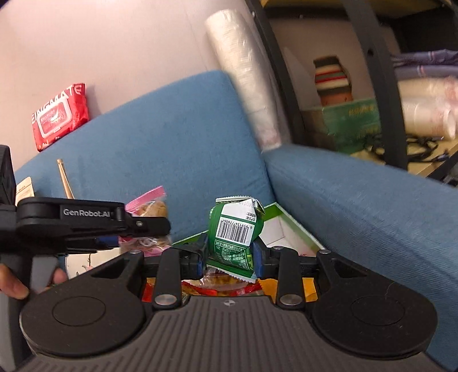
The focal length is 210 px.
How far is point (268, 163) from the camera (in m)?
0.345
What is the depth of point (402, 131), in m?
0.180
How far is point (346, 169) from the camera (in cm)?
22.3
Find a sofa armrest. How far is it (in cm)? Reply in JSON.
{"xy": [390, 220], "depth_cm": 12.8}
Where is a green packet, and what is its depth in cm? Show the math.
Location: (236, 217)
Endpoints: (208, 227), (255, 238)
Span in pixels = sqrt((255 - 208)^2 + (238 - 227)^2) = 48 px
Real span ≈ 3.2 cm
Distance = focal length * real span / span in pixels = 210 * 3.2 / 48 = 14.0 cm
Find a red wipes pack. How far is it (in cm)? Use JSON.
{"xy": [65, 112], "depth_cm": 32.4}
